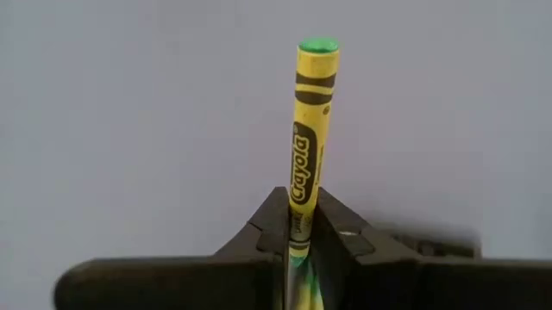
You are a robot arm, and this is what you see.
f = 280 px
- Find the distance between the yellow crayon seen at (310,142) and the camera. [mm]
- Looks like 72 millimetres.
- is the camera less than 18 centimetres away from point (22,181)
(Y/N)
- N
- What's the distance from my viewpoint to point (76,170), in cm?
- 24.1 centimetres.
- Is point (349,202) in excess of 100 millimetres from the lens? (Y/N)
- Y
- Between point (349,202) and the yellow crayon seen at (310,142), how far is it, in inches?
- My estimate is 6.8 inches.
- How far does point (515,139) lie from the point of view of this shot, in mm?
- I'd estimate 233 millimetres.
